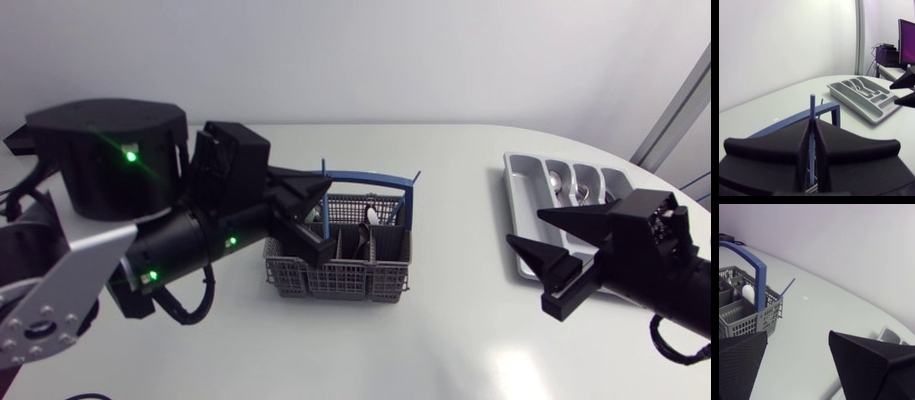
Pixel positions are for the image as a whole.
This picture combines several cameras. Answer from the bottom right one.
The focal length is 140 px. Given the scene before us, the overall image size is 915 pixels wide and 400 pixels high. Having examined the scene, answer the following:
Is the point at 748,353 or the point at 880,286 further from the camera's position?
the point at 880,286

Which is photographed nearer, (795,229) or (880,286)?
(880,286)

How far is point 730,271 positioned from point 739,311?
7.14 inches

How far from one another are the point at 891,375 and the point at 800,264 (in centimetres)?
84.9

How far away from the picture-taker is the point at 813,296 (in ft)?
1.98

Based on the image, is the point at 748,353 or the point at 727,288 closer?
the point at 748,353

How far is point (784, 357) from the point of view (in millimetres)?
312

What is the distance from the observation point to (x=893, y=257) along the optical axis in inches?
23.84

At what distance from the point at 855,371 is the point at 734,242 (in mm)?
1224

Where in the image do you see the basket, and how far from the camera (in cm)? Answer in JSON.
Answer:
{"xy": [732, 308], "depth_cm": 24.5}

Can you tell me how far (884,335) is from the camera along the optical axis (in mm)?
466

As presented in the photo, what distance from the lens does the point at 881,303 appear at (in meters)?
0.72

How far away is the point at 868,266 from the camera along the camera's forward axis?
68.1cm

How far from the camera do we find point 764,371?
263 millimetres

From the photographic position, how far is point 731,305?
24.3 centimetres

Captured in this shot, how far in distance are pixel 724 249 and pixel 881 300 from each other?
3.600 ft

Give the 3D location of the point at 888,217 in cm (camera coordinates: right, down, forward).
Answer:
(37.0, -41.1, 53.2)

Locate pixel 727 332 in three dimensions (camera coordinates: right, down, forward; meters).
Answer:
(-0.151, 0.055, 0.200)
